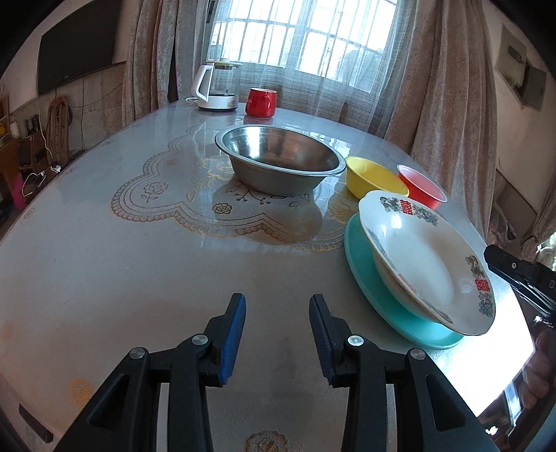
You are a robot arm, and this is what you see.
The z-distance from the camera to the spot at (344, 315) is 163mm.
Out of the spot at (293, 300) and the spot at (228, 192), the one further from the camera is the spot at (228, 192).
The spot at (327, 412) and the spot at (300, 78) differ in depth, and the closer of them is the spot at (327, 412).
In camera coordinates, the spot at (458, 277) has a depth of 186mm.
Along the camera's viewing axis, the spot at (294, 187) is 239mm out.
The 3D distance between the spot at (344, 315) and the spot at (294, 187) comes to 149mm.
